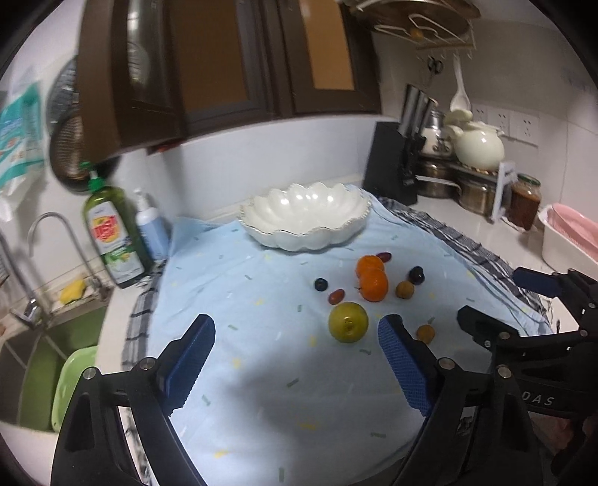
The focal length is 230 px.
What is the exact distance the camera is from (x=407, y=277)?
1.103 ft

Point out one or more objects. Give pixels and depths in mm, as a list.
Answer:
- pale blue speckled cloth [232, 299]: 347 mm
- yellow-green round apple [348, 322]: 242 mm

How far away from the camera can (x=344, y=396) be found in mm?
197

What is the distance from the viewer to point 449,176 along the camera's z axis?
55.3 centimetres

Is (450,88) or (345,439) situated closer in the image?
(345,439)

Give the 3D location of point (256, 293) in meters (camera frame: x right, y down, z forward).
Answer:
(-0.063, 0.062, 0.354)

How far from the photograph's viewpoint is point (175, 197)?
49.5cm

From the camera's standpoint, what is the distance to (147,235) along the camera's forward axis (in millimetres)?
436

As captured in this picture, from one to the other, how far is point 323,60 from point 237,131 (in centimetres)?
39.5

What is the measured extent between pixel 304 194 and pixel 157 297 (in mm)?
428

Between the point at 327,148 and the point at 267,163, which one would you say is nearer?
the point at 267,163

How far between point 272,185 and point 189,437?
575mm

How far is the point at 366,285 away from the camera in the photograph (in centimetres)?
29.6

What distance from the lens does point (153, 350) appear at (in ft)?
0.867

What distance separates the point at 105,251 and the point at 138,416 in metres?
0.480

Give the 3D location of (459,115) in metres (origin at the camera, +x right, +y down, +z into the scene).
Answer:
(0.416, -0.354, 0.393)

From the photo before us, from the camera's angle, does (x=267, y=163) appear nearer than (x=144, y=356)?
No

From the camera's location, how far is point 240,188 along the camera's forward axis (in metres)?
0.561
